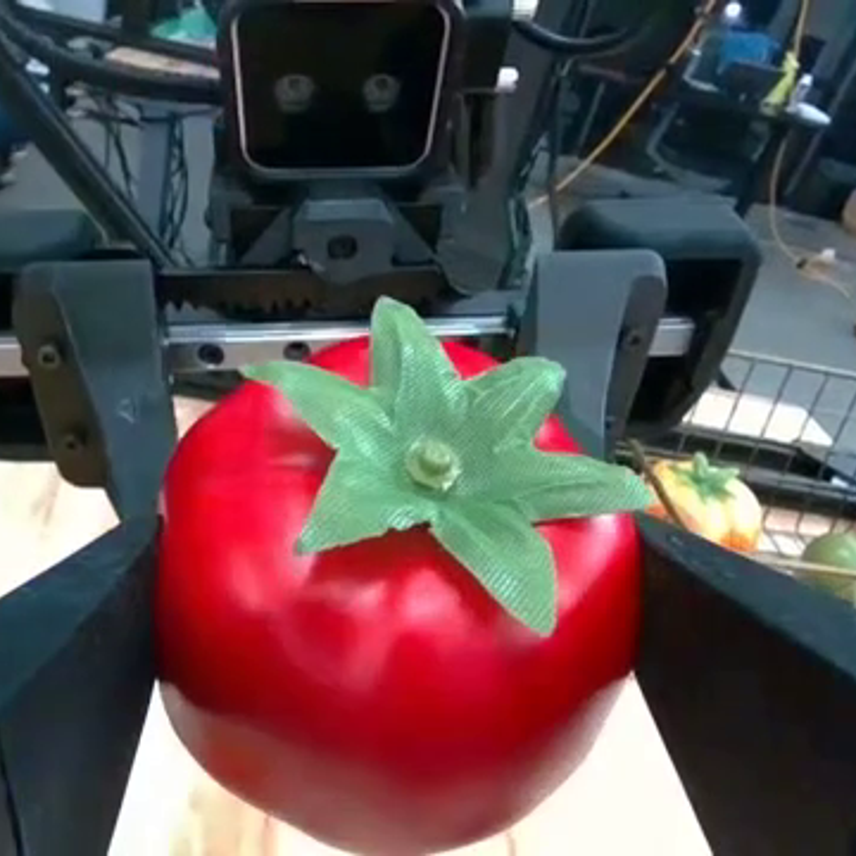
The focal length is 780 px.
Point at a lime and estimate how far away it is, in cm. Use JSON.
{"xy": [840, 550], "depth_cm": 49.0}
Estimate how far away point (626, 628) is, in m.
0.094
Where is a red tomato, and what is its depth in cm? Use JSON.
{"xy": [379, 709], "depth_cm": 8.0}
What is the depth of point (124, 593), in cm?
8.6
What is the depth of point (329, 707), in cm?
8.0
